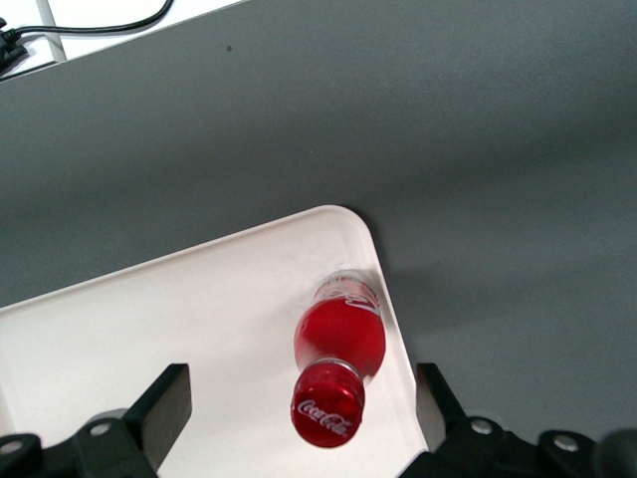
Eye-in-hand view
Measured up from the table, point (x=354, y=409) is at 16.6 centimetres.
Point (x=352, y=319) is 10.1 centimetres above the table.
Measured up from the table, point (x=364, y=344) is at 10.7 centimetres.
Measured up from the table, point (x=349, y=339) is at 11.1 centimetres.
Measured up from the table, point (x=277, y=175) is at 0.0 centimetres.
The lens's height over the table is 31.5 centimetres.
